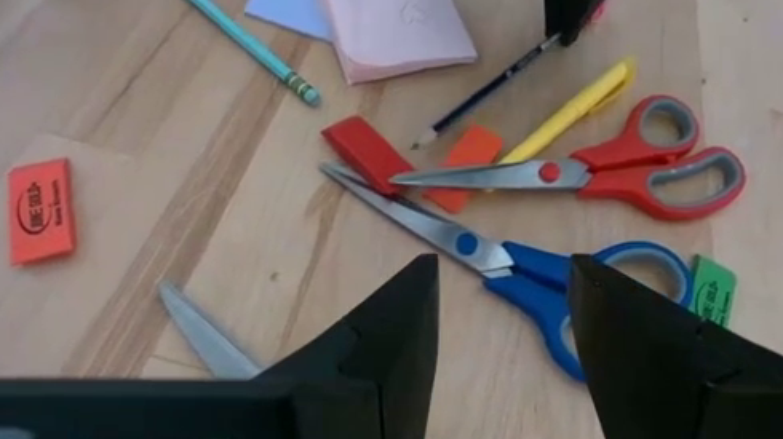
Is a leftward move in the image the correct choice for getting from the red block eraser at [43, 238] to the blue-handled scissors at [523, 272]? Answer: No.
If I want a cropped picture showing the blue-handled scissors without the red block eraser, should I cut from the left or right side? Answer: Left.
